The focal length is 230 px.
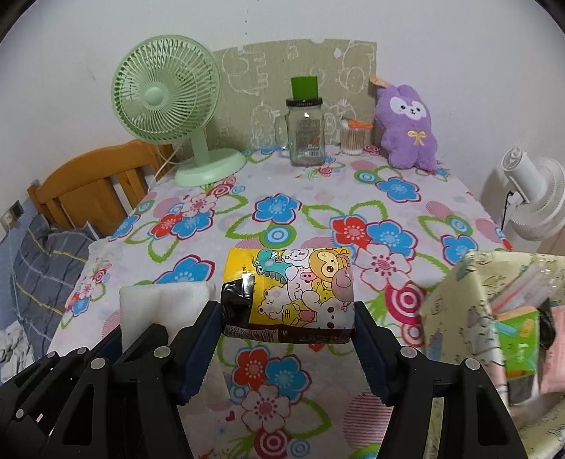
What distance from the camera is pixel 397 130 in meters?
0.41

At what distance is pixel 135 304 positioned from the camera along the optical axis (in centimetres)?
11.5

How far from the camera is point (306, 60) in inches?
17.21

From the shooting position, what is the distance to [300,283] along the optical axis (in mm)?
111

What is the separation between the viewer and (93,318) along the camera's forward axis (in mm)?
221

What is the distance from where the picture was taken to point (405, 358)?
6.5 cm

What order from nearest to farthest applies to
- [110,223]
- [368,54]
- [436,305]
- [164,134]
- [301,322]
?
[301,322] < [436,305] < [164,134] < [368,54] < [110,223]

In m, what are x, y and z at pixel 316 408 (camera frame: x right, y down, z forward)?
(0.026, 0.139, 0.142)

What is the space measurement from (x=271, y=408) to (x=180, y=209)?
352 millimetres

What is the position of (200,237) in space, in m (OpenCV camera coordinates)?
(-0.119, 0.010, 0.325)

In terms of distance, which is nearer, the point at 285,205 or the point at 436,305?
the point at 436,305

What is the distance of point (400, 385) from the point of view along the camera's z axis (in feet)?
0.19

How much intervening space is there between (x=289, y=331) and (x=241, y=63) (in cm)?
57.2

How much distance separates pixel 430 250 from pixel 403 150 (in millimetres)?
251

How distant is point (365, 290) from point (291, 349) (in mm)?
97

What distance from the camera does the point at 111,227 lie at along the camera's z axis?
746mm

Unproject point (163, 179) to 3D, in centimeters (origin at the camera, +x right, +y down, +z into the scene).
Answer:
(-29.5, -12.8, 52.2)

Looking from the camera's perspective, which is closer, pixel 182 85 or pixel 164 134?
pixel 182 85

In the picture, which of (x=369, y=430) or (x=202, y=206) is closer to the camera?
(x=369, y=430)

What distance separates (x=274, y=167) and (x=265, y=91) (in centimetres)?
20.5

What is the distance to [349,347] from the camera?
0.591 feet

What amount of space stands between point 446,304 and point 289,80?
53.9 centimetres

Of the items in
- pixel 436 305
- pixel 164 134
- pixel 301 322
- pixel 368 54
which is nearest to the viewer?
pixel 301 322
